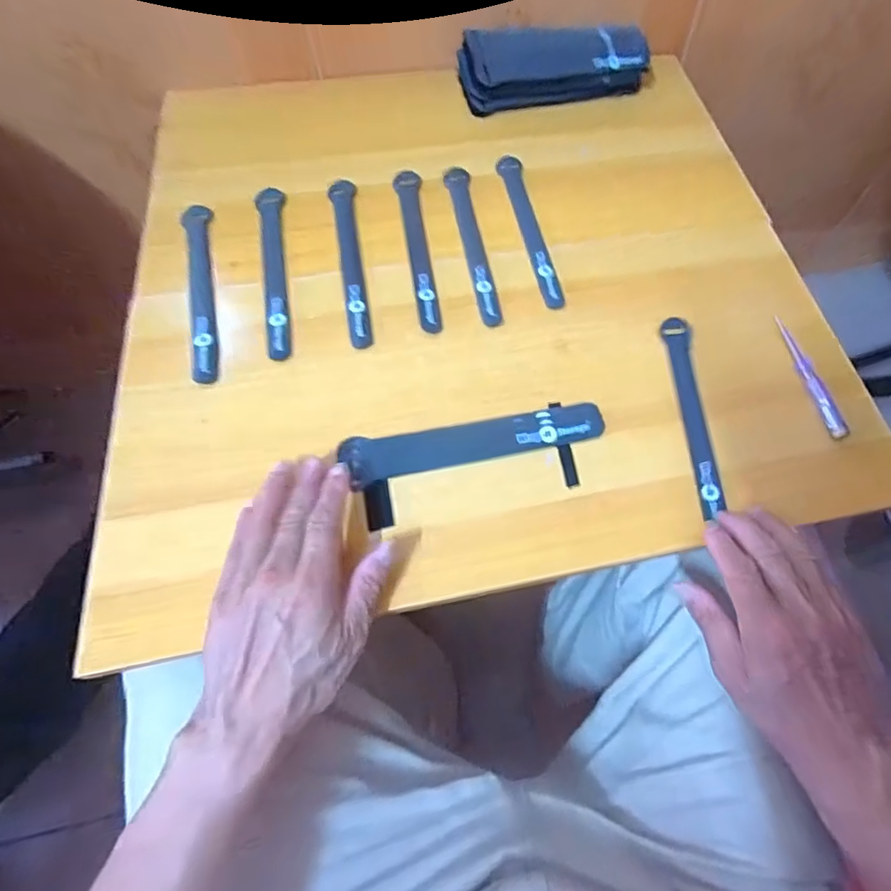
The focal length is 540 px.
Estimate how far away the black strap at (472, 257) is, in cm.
50.5
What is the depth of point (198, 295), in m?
0.459
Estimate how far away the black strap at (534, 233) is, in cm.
51.4
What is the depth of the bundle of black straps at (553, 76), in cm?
60.2
